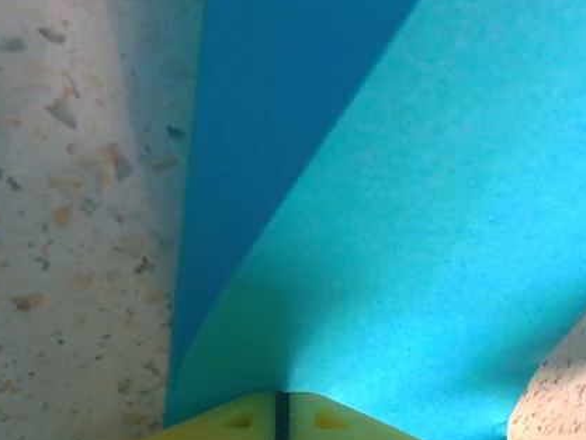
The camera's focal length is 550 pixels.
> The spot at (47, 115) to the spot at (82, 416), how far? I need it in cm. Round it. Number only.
4
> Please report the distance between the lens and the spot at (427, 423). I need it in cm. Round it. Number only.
12
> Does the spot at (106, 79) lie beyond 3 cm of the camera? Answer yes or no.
Yes.
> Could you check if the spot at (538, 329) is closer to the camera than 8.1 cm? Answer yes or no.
No.
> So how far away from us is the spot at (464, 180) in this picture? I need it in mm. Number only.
95
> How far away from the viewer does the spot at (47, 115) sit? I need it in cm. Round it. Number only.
6
